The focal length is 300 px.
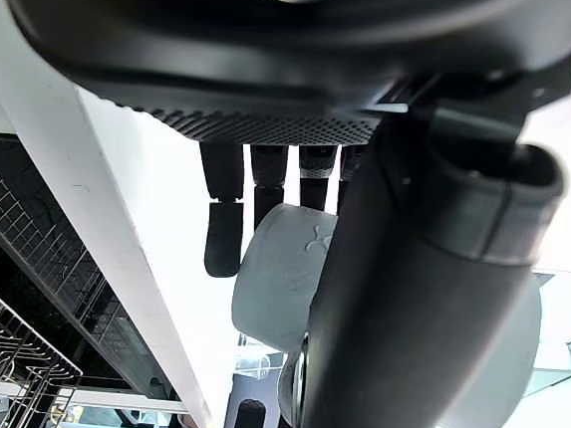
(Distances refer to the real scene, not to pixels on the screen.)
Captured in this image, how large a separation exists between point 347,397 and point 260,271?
0.232 feet

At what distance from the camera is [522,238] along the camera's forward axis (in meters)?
0.040

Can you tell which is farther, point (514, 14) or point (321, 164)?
point (321, 164)

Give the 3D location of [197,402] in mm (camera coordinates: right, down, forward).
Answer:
(-138, 299, 458)

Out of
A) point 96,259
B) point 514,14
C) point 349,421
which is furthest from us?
point 96,259

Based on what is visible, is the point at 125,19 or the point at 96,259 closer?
the point at 125,19

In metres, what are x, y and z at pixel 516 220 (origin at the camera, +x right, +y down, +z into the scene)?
(0.031, 0.001, 0.039)

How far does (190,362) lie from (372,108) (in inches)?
14.93

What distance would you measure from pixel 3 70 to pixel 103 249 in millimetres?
114

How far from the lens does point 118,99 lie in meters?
0.056

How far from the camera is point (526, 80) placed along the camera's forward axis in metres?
0.044

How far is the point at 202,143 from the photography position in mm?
122

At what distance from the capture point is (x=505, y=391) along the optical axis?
0.111 m

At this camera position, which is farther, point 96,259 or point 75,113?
point 96,259

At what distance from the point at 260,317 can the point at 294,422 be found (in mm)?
44

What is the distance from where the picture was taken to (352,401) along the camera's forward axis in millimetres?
58

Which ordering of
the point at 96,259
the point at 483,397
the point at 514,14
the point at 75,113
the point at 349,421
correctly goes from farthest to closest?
the point at 96,259 → the point at 75,113 → the point at 483,397 → the point at 349,421 → the point at 514,14

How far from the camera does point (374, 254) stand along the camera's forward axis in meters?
0.048

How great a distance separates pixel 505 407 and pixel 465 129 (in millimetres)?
126

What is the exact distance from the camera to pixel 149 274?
224 mm

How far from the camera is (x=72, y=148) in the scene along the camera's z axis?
0.491 ft

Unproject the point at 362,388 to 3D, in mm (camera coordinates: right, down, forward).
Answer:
(15, 34, 56)

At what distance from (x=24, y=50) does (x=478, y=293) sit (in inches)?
6.55
